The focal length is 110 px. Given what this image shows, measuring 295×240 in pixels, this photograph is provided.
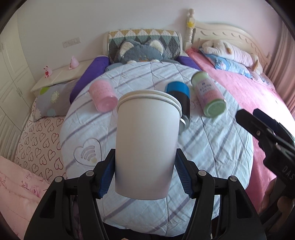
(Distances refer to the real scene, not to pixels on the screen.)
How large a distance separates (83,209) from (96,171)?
3.7cm

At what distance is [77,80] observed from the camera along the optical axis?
2.758 ft

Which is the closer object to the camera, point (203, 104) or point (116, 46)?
point (203, 104)

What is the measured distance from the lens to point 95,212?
0.139 ft

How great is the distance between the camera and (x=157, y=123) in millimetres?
97

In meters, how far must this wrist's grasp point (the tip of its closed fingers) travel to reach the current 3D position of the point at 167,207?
0.112

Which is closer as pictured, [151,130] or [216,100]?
[151,130]

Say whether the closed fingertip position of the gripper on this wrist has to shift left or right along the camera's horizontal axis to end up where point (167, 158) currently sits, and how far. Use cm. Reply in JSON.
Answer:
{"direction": "right", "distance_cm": 2.0}

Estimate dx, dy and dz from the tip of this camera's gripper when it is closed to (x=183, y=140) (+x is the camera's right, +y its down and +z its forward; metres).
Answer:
(0.078, 0.004, 0.092)

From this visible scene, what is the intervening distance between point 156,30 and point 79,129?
109.4 cm

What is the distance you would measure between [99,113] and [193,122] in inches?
8.95

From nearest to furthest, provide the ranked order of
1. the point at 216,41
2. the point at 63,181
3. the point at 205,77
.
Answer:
the point at 63,181
the point at 205,77
the point at 216,41

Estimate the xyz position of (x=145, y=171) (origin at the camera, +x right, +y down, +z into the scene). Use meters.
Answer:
(0.001, 0.041, 0.087)

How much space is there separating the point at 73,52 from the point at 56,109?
73.4 cm

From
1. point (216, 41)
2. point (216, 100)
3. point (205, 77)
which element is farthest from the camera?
point (216, 41)

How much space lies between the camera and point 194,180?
7.0cm

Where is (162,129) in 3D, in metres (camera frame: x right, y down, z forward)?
(0.015, 0.007, 0.097)

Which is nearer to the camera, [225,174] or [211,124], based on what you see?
[225,174]

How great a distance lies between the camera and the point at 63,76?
0.903 metres

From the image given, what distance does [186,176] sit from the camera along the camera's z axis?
0.259 ft

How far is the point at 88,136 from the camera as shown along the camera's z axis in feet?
0.730

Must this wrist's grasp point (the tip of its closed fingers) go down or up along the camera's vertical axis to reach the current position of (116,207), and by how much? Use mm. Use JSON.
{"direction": "down", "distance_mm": 105}

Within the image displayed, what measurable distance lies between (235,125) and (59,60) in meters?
1.729

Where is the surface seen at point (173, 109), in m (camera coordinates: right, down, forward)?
(0.028, -0.011, 0.107)

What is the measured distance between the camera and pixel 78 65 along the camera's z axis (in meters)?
1.021

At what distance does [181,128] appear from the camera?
21.1 centimetres

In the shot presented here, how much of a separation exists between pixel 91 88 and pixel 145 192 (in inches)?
10.07
